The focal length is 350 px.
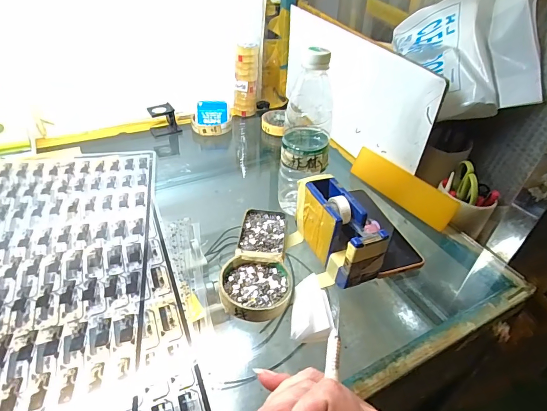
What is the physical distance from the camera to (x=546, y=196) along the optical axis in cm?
41.7

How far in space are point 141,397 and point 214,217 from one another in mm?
483

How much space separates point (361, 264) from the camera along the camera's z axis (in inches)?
15.57

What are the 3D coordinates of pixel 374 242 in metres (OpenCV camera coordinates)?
(0.108, 0.040, 0.379)

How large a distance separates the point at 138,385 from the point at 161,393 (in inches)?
0.89

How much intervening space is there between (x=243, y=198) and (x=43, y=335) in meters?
0.53

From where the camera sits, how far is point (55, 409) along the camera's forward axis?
297mm

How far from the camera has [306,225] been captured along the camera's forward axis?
470 mm

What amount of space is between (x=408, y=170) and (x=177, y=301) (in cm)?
40.1

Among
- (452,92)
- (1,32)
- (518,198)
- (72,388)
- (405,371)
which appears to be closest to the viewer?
(72,388)

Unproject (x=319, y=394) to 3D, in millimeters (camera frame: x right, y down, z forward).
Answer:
(25, 103, 192)

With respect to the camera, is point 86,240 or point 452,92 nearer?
point 86,240

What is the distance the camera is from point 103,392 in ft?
1.01

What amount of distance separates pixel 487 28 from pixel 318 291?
44.8cm

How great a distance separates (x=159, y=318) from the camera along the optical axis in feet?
1.21

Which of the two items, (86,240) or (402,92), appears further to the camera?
(402,92)

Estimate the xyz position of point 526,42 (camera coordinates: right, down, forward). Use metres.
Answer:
(0.331, -0.213, 0.461)

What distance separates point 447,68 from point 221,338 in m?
0.48

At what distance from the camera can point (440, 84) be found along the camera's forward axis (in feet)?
1.55

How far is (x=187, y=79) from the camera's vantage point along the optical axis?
795 mm

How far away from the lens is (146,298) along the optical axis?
15.31 inches

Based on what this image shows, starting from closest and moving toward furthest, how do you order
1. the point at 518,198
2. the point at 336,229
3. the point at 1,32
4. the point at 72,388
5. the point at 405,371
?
the point at 72,388, the point at 405,371, the point at 336,229, the point at 518,198, the point at 1,32

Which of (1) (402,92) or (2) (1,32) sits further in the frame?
(2) (1,32)
